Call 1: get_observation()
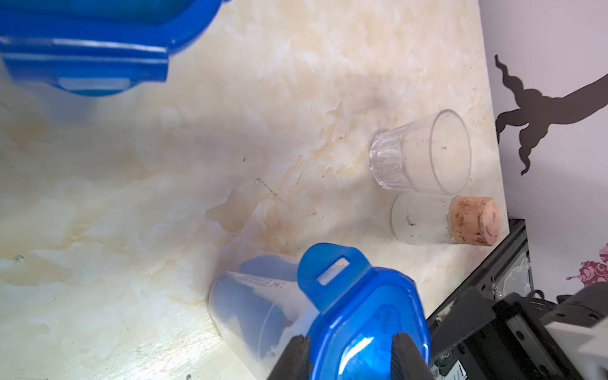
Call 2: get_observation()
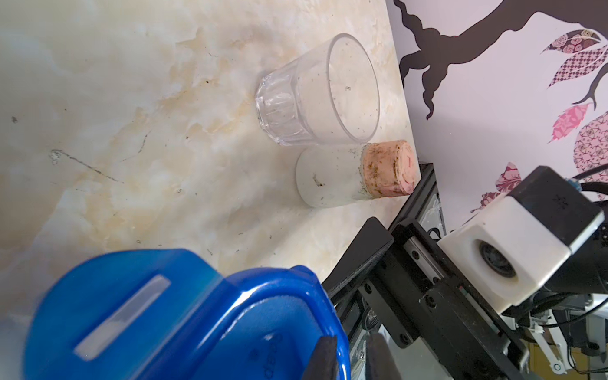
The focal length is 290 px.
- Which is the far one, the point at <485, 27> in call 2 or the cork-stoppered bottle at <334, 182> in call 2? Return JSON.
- {"value": "point at <485, 27> in call 2"}
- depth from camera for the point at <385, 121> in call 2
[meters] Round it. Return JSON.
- {"value_m": 0.49}
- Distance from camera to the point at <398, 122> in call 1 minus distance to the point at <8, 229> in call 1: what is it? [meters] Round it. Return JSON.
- {"value_m": 0.19}
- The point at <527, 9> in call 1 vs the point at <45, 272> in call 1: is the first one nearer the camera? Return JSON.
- {"value": false}
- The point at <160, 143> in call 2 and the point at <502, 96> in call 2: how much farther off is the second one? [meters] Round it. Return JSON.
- {"value_m": 0.32}
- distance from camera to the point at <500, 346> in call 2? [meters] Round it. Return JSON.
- {"value_m": 0.15}
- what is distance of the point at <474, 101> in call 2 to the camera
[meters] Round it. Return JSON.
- {"value_m": 0.57}
